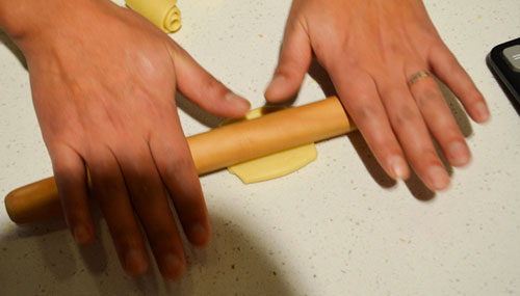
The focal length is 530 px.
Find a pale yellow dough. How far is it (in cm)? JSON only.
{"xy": [273, 160], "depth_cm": 40.2}
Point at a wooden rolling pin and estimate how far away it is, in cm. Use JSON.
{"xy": [211, 150], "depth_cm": 38.1}
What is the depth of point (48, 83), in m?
0.398
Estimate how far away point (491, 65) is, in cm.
43.6
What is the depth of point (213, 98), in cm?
38.5
